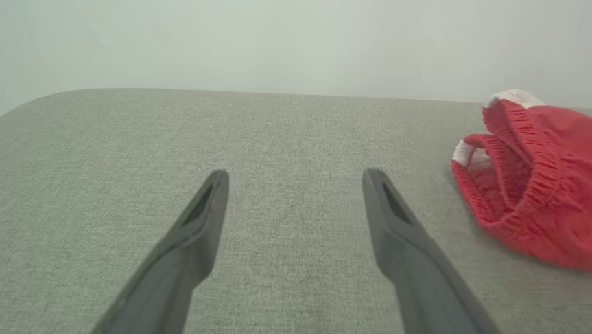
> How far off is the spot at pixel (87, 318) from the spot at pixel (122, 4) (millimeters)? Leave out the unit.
521
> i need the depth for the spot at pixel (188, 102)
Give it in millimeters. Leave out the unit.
401
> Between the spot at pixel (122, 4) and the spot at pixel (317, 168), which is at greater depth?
spot at pixel (122, 4)
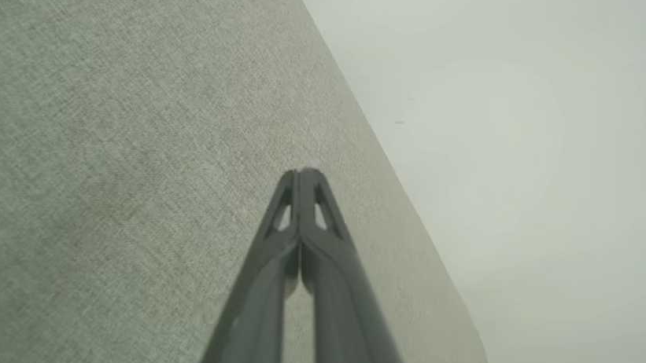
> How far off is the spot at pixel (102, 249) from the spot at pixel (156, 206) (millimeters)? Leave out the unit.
33
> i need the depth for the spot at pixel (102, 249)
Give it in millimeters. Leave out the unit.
150
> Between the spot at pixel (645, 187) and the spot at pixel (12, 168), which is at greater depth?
spot at pixel (645, 187)
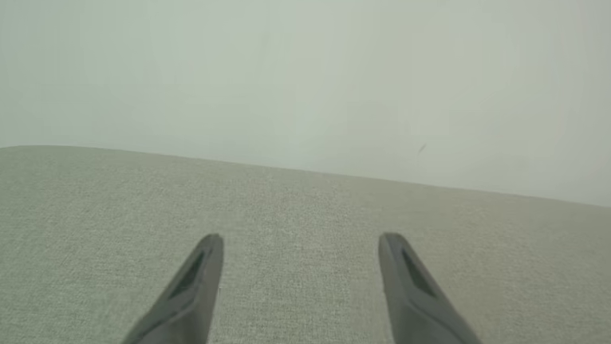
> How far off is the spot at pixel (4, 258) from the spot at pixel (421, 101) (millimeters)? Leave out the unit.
573
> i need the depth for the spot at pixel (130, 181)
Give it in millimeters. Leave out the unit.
391
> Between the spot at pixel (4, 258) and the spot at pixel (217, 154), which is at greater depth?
spot at pixel (217, 154)
